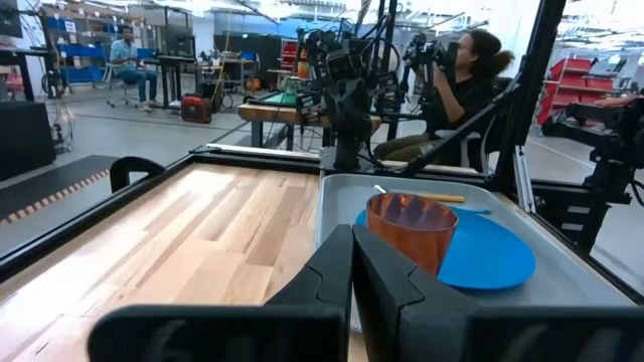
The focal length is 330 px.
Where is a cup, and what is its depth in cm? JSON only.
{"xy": [413, 219], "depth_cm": 36.4}
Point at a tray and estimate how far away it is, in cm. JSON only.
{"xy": [565, 285], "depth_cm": 41.8}
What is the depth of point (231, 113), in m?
5.558
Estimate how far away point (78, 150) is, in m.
3.410
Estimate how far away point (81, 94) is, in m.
5.292
